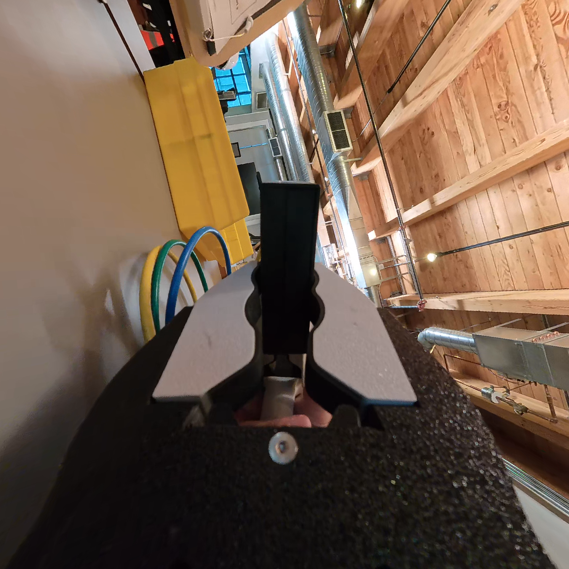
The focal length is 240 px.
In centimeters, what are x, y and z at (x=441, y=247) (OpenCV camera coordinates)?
(220.2, -51.5, 335.7)

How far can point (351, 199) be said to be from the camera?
3.934 metres

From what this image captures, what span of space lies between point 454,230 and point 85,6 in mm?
3758

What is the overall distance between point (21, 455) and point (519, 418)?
3.651 metres

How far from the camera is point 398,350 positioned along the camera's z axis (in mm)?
76

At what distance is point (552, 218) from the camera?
208.6 cm

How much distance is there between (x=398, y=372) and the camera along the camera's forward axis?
0.224ft

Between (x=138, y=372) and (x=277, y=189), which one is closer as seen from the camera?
(x=138, y=372)

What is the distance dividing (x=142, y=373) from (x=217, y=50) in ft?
1.371

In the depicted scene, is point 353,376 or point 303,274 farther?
point 303,274

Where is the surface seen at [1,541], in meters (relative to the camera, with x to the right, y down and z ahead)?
(-0.073, 0.066, 0.061)

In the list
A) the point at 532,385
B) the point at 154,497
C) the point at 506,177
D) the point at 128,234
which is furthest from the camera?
the point at 532,385

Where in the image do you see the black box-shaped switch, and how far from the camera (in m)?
(287, 240), 0.102 m

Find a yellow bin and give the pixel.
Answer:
(197,148)

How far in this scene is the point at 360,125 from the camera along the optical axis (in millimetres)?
4234

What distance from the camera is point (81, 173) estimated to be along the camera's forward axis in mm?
140

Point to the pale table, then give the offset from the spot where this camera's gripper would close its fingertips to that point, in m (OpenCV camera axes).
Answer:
(77, 184), offset (-0.115, -0.045, -0.011)

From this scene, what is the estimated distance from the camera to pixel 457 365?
3525mm

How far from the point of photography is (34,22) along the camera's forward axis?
132mm

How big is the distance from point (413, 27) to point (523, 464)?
5.153m
